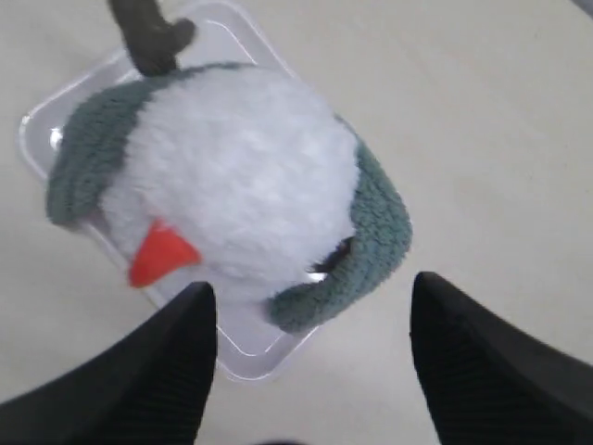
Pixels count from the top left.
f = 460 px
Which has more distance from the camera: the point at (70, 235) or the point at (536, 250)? the point at (536, 250)
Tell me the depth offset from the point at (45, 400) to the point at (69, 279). 25.6cm
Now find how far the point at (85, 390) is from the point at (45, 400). 0.5cm
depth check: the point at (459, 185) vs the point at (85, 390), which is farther the point at (459, 185)
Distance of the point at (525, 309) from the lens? 41.7cm
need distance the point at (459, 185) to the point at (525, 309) 12.7cm
